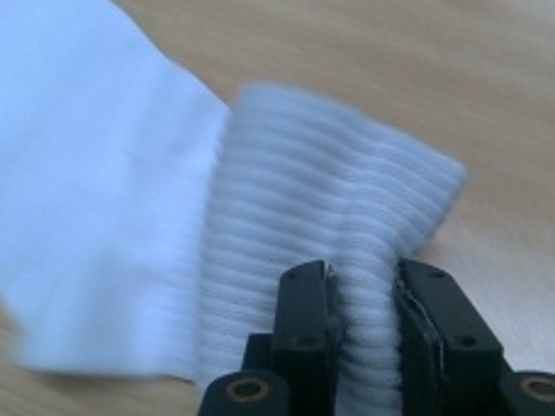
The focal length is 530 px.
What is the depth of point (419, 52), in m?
0.160
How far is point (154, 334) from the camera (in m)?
0.138
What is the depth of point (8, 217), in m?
0.157
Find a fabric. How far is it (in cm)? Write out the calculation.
Position in the image: (132, 237)
Opposite edges: (57, 371), (159, 51)
Size in pixels = sqrt((159 - 57)**2 + (371 - 51)**2) = 336 px
Physical size ~ 10.2 cm
Depth = focal length * physical size / size in pixels = 530 * 10.2 / 336 = 16.1 cm
